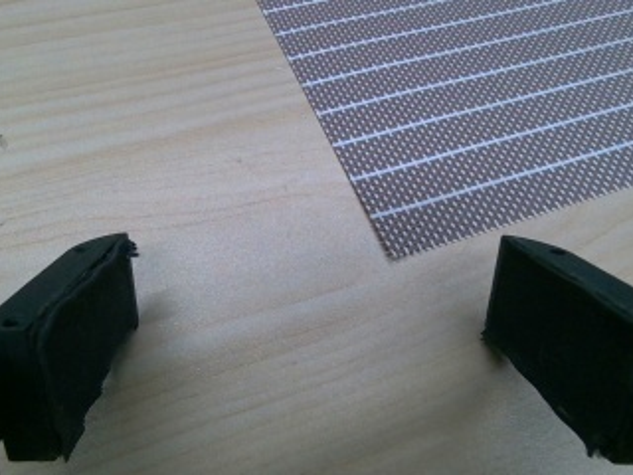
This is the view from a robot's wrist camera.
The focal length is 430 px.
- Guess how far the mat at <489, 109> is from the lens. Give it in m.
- 0.135 m.
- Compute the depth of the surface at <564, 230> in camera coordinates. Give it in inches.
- 4.6 in.
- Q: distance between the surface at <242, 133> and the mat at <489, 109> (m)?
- 0.075 m.
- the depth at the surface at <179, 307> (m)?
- 0.100 m.
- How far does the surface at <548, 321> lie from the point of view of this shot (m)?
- 0.077 m.
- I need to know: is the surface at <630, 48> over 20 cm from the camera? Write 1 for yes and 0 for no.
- 0
